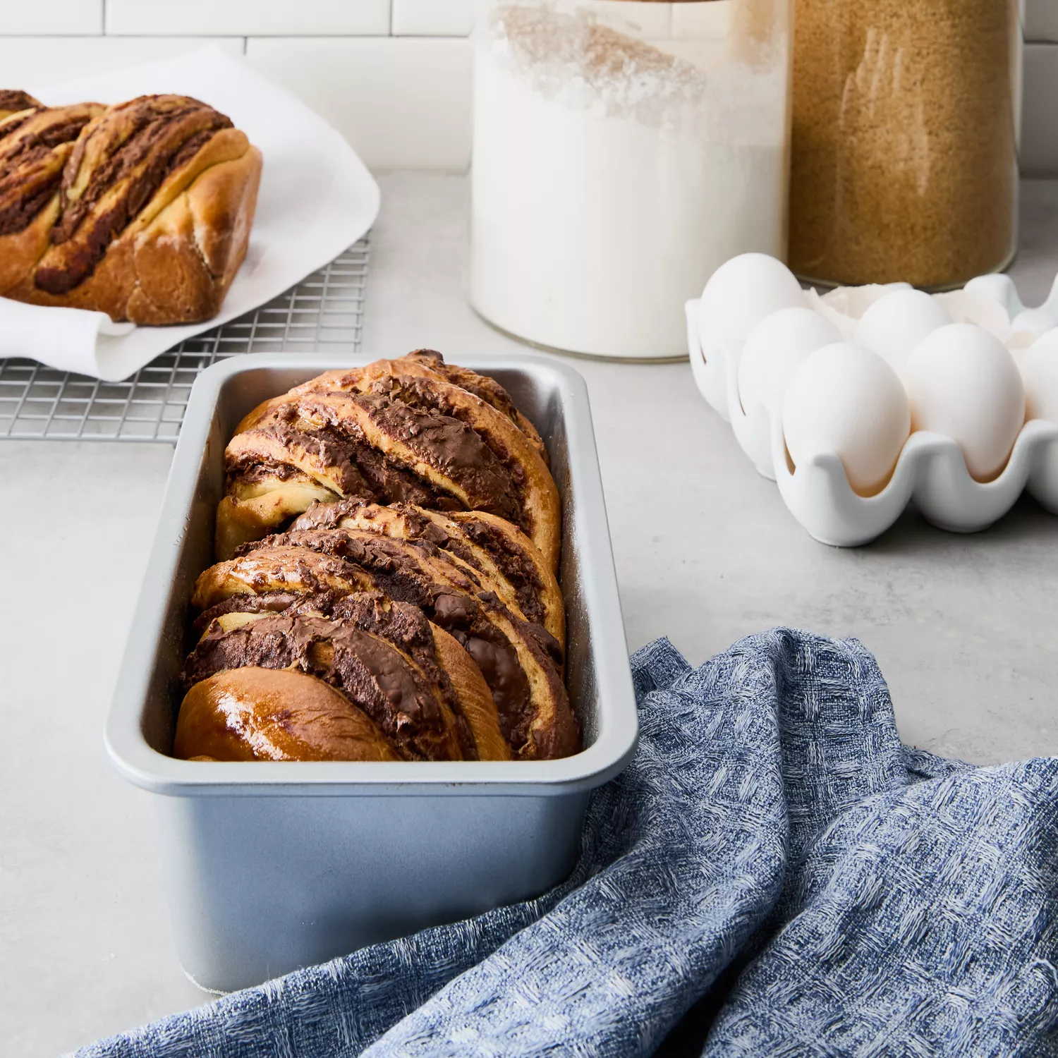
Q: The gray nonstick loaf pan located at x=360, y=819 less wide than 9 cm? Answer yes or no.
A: no
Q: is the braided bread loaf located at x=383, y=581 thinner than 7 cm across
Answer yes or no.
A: no
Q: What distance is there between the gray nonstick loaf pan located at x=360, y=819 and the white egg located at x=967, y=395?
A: 33.8 cm
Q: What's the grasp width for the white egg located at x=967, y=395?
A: 4.3 cm
